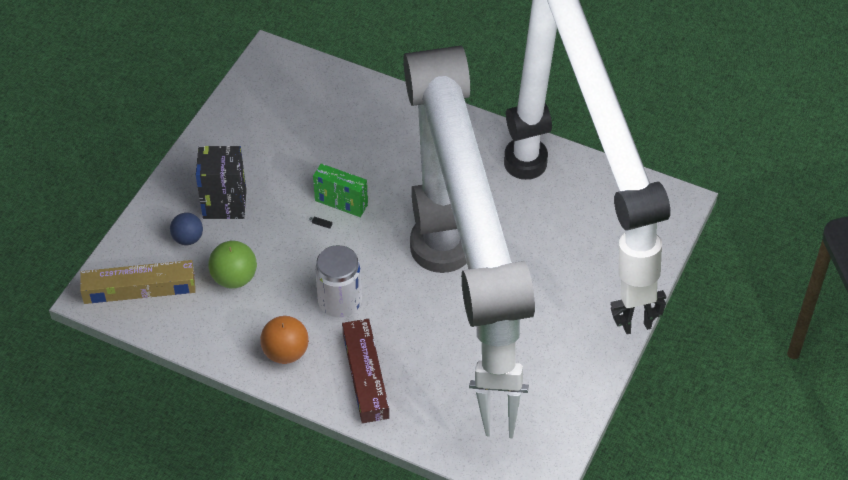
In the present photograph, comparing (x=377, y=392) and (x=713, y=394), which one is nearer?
(x=377, y=392)

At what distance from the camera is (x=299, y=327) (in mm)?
2733

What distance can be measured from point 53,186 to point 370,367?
1.633 metres

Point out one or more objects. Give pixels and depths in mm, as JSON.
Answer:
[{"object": "box", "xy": [137, 282], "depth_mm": 2819}]

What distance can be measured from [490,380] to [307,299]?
468mm

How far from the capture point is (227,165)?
2.866m

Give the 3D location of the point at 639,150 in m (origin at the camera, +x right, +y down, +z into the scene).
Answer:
(0.533, -0.222, 4.167)

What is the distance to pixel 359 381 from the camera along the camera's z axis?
2705 millimetres

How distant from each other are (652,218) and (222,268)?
764mm

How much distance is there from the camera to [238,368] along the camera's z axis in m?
2.762

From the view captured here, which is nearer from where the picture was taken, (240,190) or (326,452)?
(240,190)

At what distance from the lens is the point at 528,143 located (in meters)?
2.946

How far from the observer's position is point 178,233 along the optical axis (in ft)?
9.435

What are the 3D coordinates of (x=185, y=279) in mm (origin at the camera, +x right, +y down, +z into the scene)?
(-400, 66, 2822)

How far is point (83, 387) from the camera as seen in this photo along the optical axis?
374.6 centimetres

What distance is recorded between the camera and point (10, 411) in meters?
3.708

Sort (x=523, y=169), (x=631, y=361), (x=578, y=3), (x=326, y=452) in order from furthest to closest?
1. (x=326, y=452)
2. (x=523, y=169)
3. (x=631, y=361)
4. (x=578, y=3)

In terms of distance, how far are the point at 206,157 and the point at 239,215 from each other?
12.8 centimetres
